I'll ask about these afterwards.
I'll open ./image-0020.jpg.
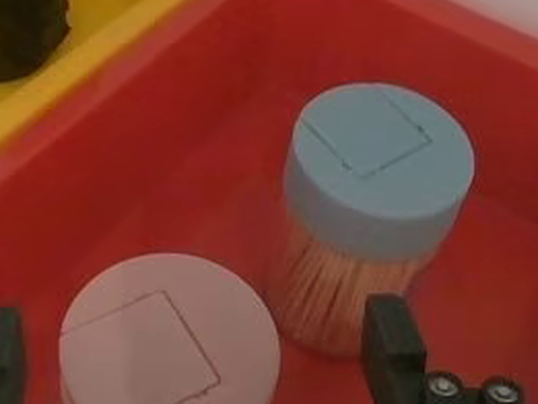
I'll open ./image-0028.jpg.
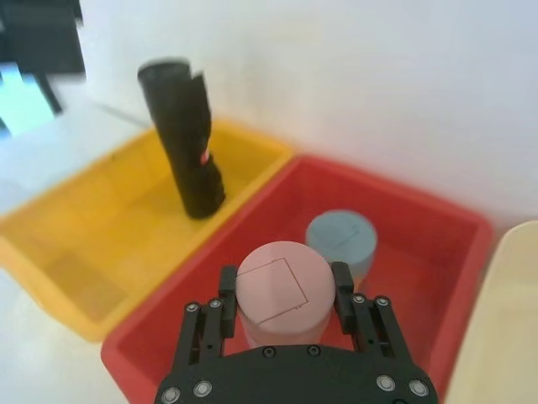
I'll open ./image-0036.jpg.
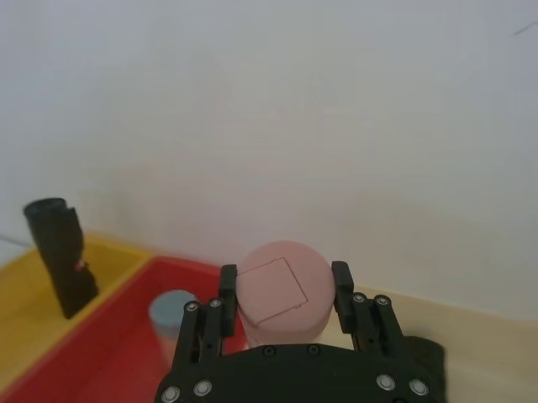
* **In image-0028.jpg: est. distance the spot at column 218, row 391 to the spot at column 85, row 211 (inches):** 13
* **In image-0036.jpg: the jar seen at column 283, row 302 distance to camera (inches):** 6
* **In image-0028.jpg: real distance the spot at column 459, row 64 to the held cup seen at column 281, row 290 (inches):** 8
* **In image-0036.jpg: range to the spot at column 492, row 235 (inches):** 13
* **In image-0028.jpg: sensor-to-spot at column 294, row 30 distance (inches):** 11
